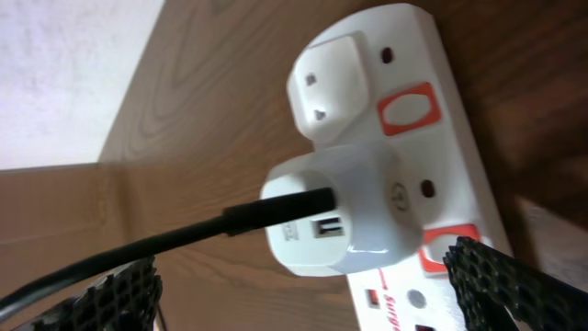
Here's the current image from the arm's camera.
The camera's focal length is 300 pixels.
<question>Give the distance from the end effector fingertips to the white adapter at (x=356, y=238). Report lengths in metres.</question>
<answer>0.024</answer>
